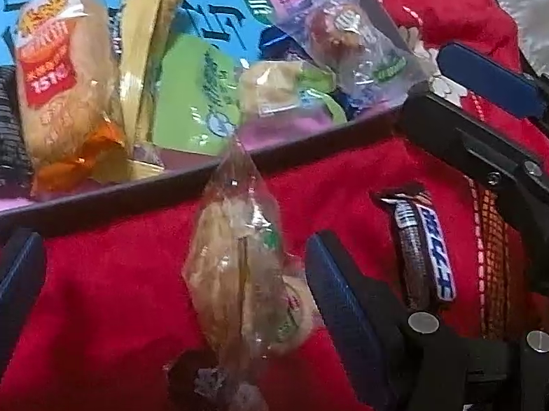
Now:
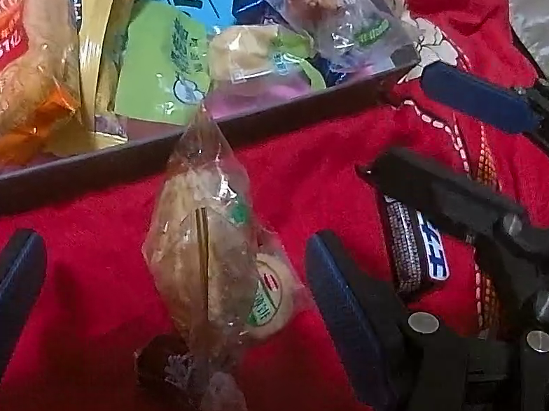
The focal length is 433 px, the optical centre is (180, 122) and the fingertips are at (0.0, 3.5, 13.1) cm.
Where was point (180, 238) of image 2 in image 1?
[218, 263]
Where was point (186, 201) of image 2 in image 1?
[222, 228]
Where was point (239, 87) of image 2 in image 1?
[267, 120]
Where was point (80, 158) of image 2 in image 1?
[122, 186]
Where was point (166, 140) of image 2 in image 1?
[202, 170]
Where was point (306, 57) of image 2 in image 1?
[328, 92]
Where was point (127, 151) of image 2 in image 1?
[165, 180]
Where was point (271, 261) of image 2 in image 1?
[293, 282]
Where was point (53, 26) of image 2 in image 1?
[97, 61]
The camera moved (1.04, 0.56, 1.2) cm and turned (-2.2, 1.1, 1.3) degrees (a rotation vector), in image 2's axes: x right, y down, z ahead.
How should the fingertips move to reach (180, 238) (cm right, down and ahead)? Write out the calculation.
In image 1: (218, 263)
Lens distortion: too large to triangulate
Depth ~ 12.2 cm
Right of the camera = (x - centre x) * depth / focal length = (180 - 180) * 12.2 / 433 = 0.0 cm
Down from the camera = (y - centre y) * depth / focal length = (238 - 122) * 12.2 / 433 = 3.3 cm
From the fingertips = (right, down, depth) - fingertips = (0.0, 3.3, 12.2) - (0.0, 3.5, 13.1) = (0.0, -0.2, -0.9) cm
If I closed now, would that point be between the fingertips? yes
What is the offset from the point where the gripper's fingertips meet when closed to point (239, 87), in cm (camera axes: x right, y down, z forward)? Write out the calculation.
In image 1: (267, 120)
Lens distortion: small
Without the rotation = (267, 120) rotated by (2.2, -1.1, -1.3) degrees = (258, 102)
Disparity in x = 258 - 239 = 19 px
Pixels from centre = 258 - 180 = 78 px
Depth = (focal length * move right - pixels from centre * move ahead) / disparity = (433 * 1.04 - 78 * 1.2) / 19 = (450.32 - 93.6) / 19 = 356.72 / 19 = 18.8 cm
Right of the camera = (x - centre x) * depth / focal length = (239 - 180) * 18.8 / 433 = 2.6 cm
Down from the camera = (y - centre y) * depth / focal length = (87 - 122) * 18.8 / 433 = -1.5 cm
From the fingertips = (right, down, depth) - fingertips = (2.6, -1.5, 18.8) - (0.0, 3.5, 13.1) = (2.6, -5.0, 5.7) cm
If I closed now, would that point be between the fingertips? no
